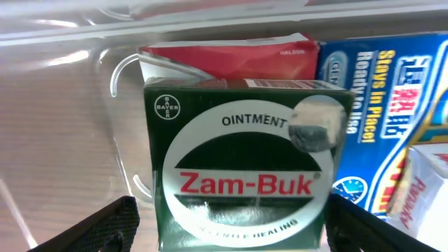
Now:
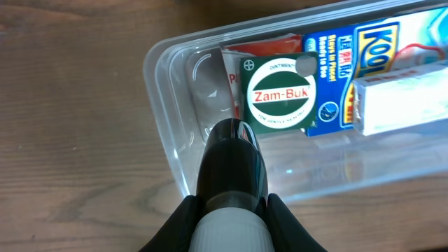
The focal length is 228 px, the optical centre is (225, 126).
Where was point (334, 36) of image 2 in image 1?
[392, 54]
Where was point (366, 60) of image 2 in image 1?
[445, 112]
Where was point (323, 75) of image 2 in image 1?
[349, 130]
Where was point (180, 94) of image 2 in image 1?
[87, 116]
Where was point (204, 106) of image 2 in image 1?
[133, 140]
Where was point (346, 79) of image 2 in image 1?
[395, 142]
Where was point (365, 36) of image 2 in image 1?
out of view
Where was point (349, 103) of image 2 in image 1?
[390, 183]
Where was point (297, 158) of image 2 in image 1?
hidden
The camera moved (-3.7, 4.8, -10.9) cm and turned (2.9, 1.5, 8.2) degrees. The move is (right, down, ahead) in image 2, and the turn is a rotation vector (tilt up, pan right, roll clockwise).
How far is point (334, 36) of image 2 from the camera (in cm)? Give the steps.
Same point in image 1: (392, 54)
Lens distortion: small
Without the rotation = (392, 54) rotated by (-2.9, -1.5, -8.2) degrees = (370, 46)
Parallax in x = 370 - 334 = 36 px
Pixels from centre = 370 - 225 = 145 px
Depth = (focal length × move right - pixels from centre × move ahead) / parallax = (228 × (-3.7) - 145 × (-10.9)) / 36 = (-843.6 - (-1580.5)) / 36 = 736.9 / 36 = 20.5 cm
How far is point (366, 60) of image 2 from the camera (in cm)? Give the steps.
Same point in image 1: (445, 112)
Lens distortion: small
Without the rotation = (445, 112) rotated by (-2.9, -1.5, -8.2) degrees = (429, 94)
Parallax in x = 429 - 366 = 63 px
Pixels from centre = 429 - 225 = 204 px
Depth = (focal length × move right - pixels from centre × move ahead) / parallax = (228 × (-3.7) - 204 × (-10.9)) / 63 = (-843.6 - (-2223.6)) / 63 = 1380 / 63 = 21.9 cm
